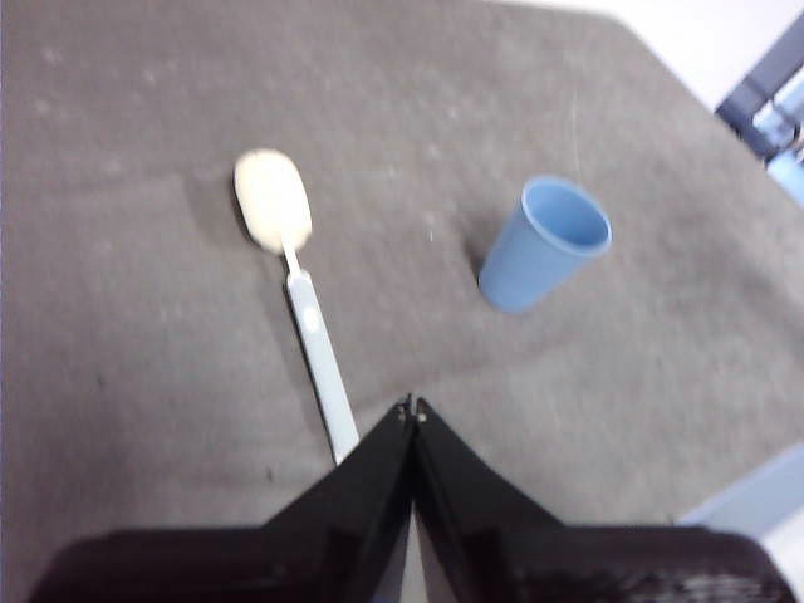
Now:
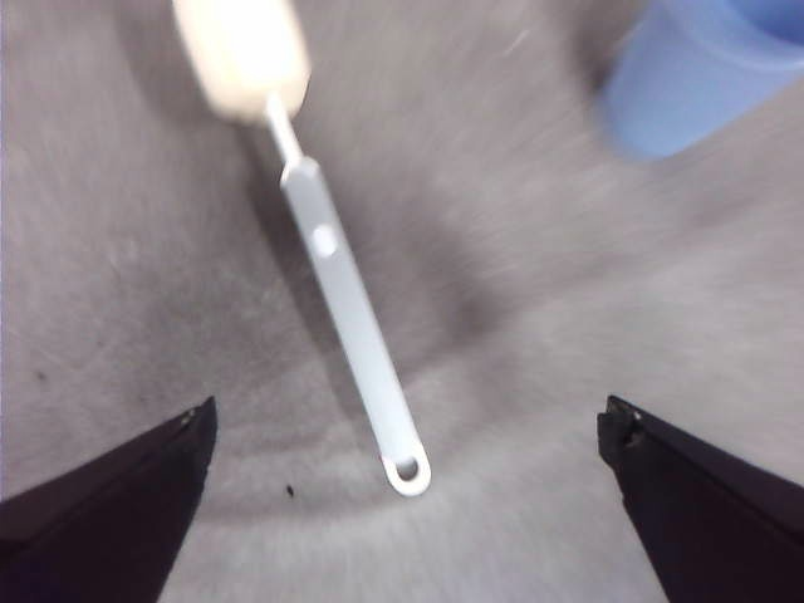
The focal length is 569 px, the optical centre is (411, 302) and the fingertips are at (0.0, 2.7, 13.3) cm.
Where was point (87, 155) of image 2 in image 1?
[154, 252]
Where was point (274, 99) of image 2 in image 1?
[287, 239]
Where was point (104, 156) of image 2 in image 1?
[166, 255]
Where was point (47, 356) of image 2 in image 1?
[107, 368]
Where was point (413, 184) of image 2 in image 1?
[365, 302]
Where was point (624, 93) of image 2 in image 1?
[492, 269]
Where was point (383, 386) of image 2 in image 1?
[340, 408]
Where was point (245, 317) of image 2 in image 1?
[249, 363]
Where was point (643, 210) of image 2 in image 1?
[503, 336]
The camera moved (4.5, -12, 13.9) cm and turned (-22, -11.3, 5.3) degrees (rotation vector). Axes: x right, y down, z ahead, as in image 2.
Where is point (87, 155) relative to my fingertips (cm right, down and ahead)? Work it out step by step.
In image 1: (154, 252)
Lens distortion: small
With the camera's turn undone = (154, 252) rotated by (22, 11.3, -5.3) degrees = (248, 45)
Disparity in x = 248 - 87 = 161 px
Pixels from centre = 248 - 411 = -163 px
Depth = (focal length * move right - pixels from centre * move ahead) / disparity = (569 * 4.5 - (-163) * 13.9) / 161 = (2560.5 - (-2265.7)) / 161 = 4826.2 / 161 = 30.0 cm
Right of the camera = (x - centre x) * depth / focal length = (87 - 411) * 30.0 / 569 = -17.1 cm
Down from the camera = (y - centre y) * depth / focal length = (155 - 302) * 30.0 / 569 = -7.8 cm
Offset = (right, down, depth) - fingertips = (-17.1, -7.8, 30.0) - (0.0, 2.7, 13.3) = (-17.1, -10.5, 16.7) cm
If I closed now, would that point be between the fingertips? no
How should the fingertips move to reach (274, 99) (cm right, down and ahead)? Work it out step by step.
In image 1: (287, 239)
Lens distortion: small
With the camera's turn undone = (287, 239) rotated by (22, 11.3, -5.3) degrees = (378, 8)
Disparity in x = 378 - 274 = 104 px
Pixels from centre = 378 - 411 = -33 px
Depth = (focal length * move right - pixels from centre * move ahead) / disparity = (569 * 4.5 - (-33) * 13.9) / 104 = (2560.5 - (-458.7)) / 104 = 3019.2 / 104 = 29.0 cm
Right of the camera = (x - centre x) * depth / focal length = (274 - 411) * 29.0 / 569 = -7.0 cm
Down from the camera = (y - centre y) * depth / focal length = (99 - 302) * 29.0 / 569 = -10.3 cm
Offset = (right, down, depth) - fingertips = (-7.0, -10.3, 29.0) - (0.0, 2.7, 13.3) = (-7.0, -13.0, 15.7) cm
If I closed now, would that point be between the fingertips? no
